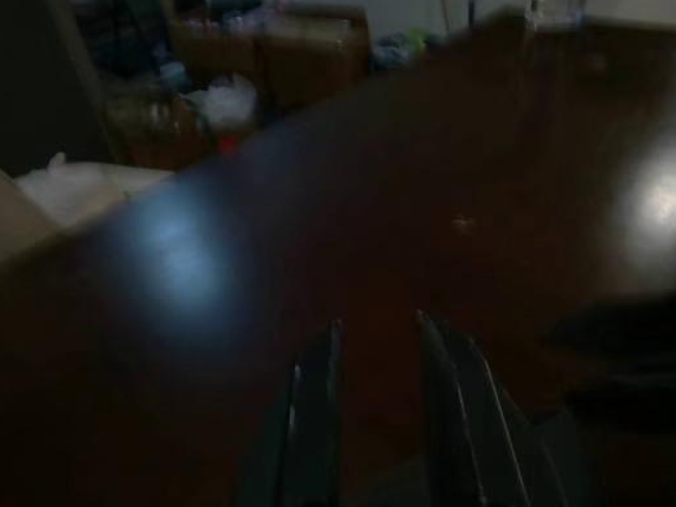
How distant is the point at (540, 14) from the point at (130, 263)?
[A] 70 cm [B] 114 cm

[A] 70 cm

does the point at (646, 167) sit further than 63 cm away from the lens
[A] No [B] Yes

[A] No

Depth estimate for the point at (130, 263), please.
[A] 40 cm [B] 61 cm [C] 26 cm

[A] 40 cm

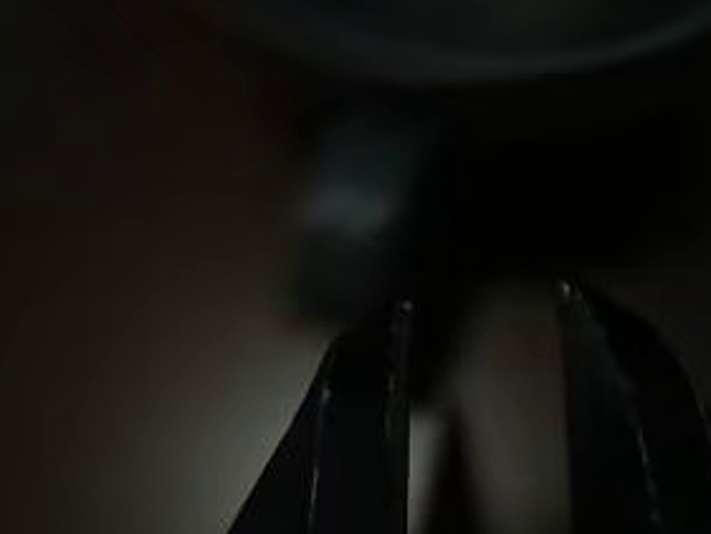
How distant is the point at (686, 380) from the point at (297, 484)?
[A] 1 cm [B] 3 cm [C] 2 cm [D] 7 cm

[B] 3 cm

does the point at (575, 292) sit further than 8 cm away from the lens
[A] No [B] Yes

[B] Yes

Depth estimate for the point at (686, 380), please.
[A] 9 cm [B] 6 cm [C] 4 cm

[A] 9 cm

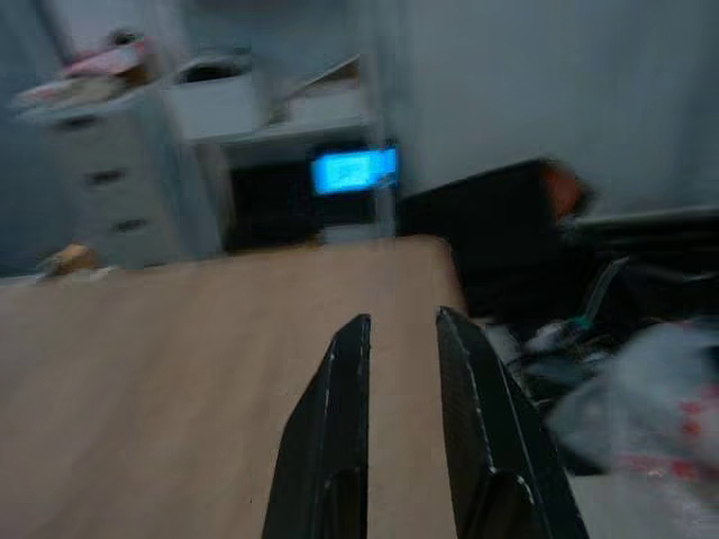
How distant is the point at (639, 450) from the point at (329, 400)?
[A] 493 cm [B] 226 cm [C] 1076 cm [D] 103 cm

[D] 103 cm

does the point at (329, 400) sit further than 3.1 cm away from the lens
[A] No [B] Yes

[B] Yes

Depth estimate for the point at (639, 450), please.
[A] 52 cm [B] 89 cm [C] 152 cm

[B] 89 cm

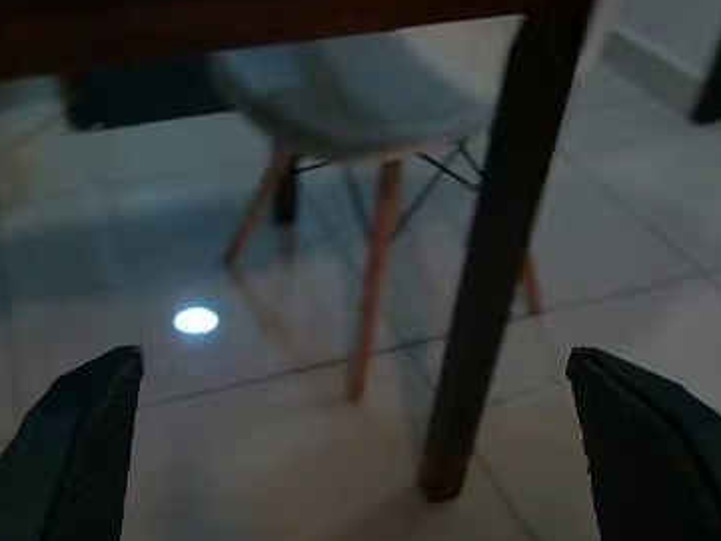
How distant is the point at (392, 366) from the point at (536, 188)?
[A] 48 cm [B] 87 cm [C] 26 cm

[A] 48 cm

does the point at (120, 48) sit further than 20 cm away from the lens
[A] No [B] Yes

[B] Yes

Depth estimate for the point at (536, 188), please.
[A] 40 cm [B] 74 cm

[B] 74 cm

